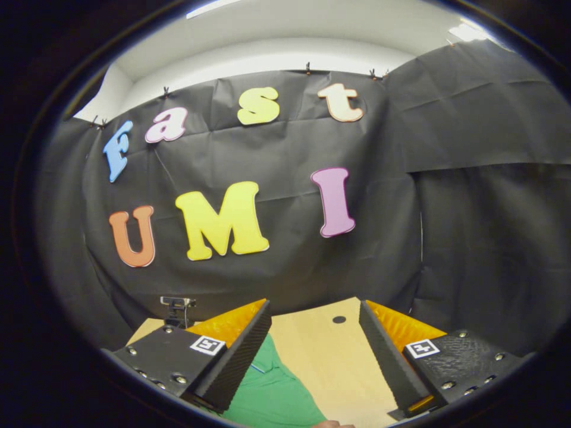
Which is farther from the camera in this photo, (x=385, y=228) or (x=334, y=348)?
(x=385, y=228)

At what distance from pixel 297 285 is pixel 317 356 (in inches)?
14.25

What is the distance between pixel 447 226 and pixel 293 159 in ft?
2.53

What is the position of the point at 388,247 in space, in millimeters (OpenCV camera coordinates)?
(465, 176, 766)

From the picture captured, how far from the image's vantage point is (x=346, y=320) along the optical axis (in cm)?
60.3

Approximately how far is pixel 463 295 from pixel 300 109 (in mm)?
1309

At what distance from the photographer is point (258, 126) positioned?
799 millimetres

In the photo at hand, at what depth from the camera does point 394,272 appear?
75.5 centimetres

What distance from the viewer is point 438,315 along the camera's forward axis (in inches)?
23.72

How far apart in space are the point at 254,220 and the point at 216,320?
654 millimetres

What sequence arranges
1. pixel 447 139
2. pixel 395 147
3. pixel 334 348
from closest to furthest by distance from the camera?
1. pixel 334 348
2. pixel 447 139
3. pixel 395 147

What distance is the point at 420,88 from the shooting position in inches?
23.18

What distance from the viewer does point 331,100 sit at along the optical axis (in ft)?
2.73

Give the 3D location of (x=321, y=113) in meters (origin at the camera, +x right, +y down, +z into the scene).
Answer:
(0.159, -0.581, 0.828)

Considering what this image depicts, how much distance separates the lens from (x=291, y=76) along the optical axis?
838 millimetres

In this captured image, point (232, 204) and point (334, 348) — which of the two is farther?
point (232, 204)

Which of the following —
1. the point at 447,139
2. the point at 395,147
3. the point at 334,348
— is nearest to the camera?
the point at 334,348

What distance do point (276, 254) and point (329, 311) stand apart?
1.201 ft

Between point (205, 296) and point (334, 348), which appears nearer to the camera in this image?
point (334, 348)

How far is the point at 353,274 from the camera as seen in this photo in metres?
0.78

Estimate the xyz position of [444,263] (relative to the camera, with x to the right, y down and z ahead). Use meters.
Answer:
(0.717, 0.263, 0.622)

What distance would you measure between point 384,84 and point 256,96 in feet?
2.56

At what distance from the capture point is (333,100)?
0.83 m
